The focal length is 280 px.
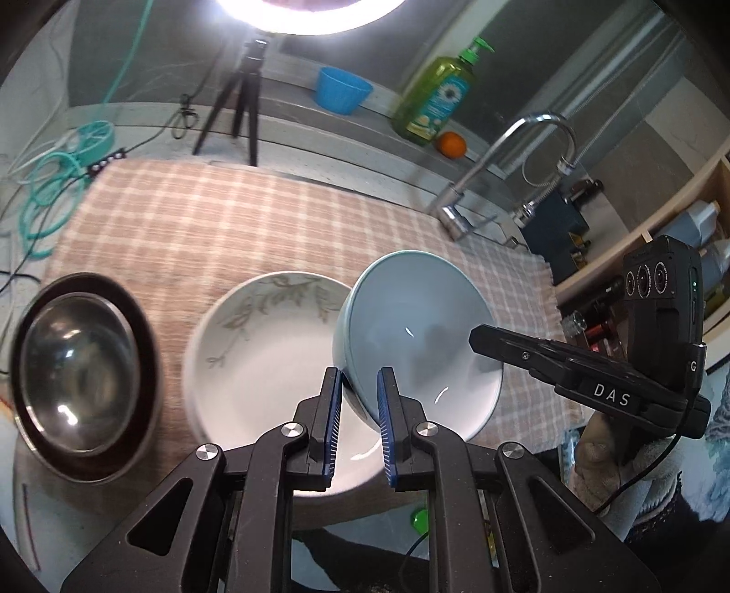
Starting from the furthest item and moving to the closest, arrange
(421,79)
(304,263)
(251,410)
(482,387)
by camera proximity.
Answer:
1. (421,79)
2. (304,263)
3. (251,410)
4. (482,387)

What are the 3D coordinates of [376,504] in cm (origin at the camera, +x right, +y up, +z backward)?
(1.5, -19.5, -22.1)

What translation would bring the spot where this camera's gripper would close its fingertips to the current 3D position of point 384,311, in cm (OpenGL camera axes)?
(1.4, 3.0, -3.1)

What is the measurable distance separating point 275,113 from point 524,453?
552 millimetres

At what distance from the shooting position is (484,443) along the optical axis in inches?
12.42

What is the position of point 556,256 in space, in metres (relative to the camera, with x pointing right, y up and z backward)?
(0.514, 0.123, -0.600)

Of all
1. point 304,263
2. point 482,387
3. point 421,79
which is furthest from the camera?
point 421,79

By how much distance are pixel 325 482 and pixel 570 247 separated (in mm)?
771

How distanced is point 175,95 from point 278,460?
22.26 inches

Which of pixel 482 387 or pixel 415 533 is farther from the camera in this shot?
pixel 415 533

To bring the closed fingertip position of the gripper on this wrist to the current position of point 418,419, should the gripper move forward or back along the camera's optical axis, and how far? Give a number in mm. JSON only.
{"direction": "back", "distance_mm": 44}

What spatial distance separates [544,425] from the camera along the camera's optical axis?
0.399 metres

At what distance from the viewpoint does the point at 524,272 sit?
59.6 centimetres

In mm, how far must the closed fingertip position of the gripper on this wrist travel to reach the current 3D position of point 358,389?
15

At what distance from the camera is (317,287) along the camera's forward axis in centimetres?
24.8

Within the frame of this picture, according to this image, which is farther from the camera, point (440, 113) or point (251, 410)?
point (440, 113)

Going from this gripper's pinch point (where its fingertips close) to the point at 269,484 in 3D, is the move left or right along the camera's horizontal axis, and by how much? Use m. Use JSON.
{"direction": "left", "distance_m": 0.022}

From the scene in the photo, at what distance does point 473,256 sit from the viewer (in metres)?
0.502

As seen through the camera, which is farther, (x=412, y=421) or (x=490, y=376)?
(x=490, y=376)

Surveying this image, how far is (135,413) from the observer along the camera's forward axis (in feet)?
0.390

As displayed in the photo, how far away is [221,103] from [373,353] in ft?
1.321

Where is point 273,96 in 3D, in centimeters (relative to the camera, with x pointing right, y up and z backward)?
(-15.6, 37.3, -38.6)

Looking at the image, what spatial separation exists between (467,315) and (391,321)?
2.10 inches

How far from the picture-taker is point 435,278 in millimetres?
169

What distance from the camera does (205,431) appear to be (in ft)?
0.474

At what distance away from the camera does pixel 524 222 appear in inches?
20.16

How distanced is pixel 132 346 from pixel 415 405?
0.171m
